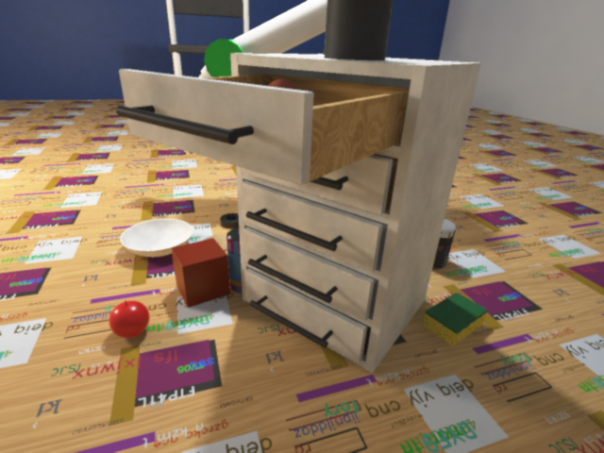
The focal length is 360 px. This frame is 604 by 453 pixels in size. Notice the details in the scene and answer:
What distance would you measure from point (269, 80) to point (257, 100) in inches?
12.36

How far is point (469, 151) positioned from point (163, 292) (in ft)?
5.784

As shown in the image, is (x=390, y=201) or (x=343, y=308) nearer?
(x=390, y=201)

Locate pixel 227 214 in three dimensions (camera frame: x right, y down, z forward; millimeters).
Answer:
(-222, -35, 1072)

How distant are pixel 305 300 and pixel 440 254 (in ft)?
1.339

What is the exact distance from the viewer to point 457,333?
2.103ft

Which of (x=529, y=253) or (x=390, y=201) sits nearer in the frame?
(x=390, y=201)

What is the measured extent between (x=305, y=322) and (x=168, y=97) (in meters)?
0.428

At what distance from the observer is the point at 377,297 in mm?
531

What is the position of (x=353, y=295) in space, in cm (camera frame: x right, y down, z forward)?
(7.8, 10.5, 54.4)

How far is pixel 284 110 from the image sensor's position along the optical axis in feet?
0.924

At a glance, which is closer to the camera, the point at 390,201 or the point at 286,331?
the point at 390,201

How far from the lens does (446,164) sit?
22.76 inches

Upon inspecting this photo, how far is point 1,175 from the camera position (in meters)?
1.358

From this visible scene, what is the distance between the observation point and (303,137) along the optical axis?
28.0 cm

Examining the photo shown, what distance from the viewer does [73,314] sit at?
27.21 inches

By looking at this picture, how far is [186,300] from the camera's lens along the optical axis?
0.714 metres
